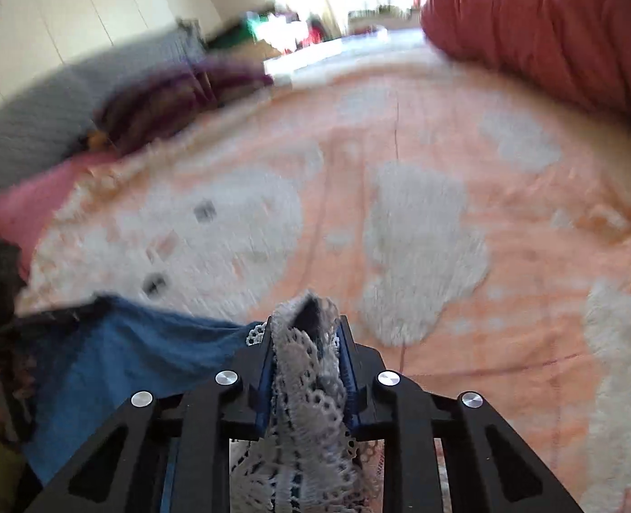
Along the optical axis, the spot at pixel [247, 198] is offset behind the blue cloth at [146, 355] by 128 millimetres.
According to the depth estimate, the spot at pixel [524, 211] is 163 millimetres from the camera.
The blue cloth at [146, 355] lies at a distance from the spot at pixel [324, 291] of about 142 millimetres.
